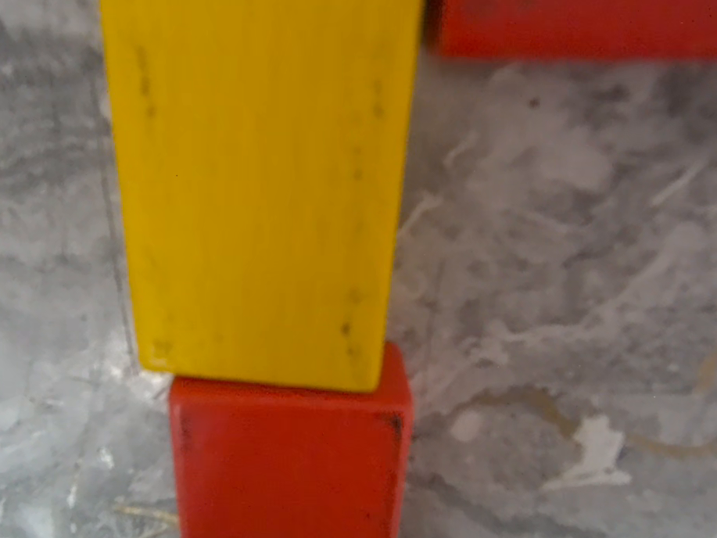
viewer distance to pixel <424, 145>: 0.067 m.
sensor-to-pixel <564, 268> distance: 0.072 m.
measured distance pixel <113, 319> to pixel <371, 491>: 0.044 m.
closer one (pixel <161, 496>, pixel <194, 485>): Pixel <194, 485>.
point-to-point distance pixel <161, 496>–pixel <54, 224>: 0.047 m.
